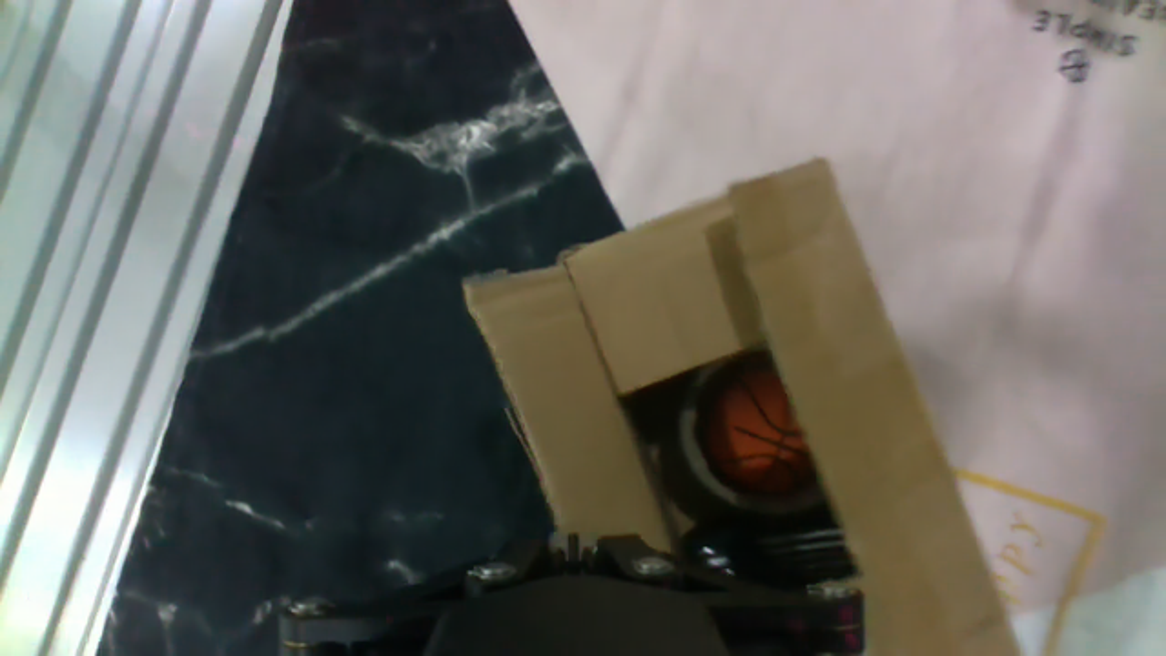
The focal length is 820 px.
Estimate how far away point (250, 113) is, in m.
0.47
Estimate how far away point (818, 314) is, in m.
0.29
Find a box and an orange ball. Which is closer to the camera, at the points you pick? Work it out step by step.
Box: at (738, 276), depth ≈ 30.8 cm
Orange ball: at (755, 443), depth ≈ 39.2 cm
Comparison: 30.8 < 39.2
Closer: box
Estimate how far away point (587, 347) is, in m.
0.31
